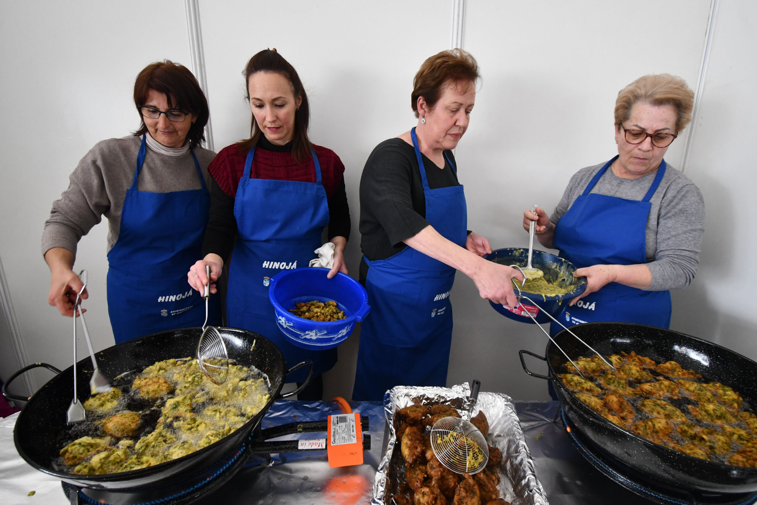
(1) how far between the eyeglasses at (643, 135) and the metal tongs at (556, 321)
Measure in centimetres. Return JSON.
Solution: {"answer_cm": 57.8}
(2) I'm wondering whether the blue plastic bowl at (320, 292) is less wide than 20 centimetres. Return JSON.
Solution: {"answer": false}
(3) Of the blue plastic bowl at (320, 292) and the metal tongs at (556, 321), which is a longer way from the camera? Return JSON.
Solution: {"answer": "blue plastic bowl"}
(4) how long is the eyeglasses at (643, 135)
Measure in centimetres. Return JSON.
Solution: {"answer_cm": 13.7}
